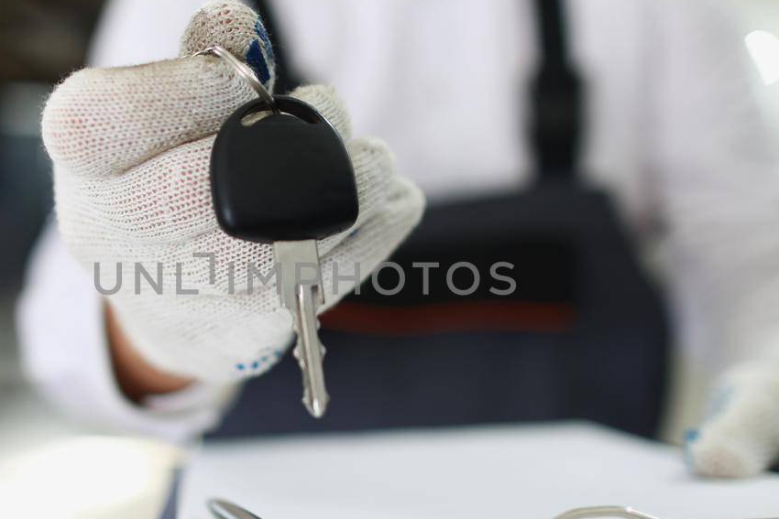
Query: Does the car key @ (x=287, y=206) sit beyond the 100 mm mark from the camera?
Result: yes
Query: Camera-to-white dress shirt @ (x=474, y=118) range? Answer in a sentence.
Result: The white dress shirt @ (x=474, y=118) sits 568 mm from the camera.
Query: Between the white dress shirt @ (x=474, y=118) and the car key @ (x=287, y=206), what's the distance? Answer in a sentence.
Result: The real-world distance between the white dress shirt @ (x=474, y=118) and the car key @ (x=287, y=206) is approximately 344 mm.
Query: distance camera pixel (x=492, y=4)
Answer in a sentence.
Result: Pixel (x=492, y=4) lies at roughly 583 mm from the camera.
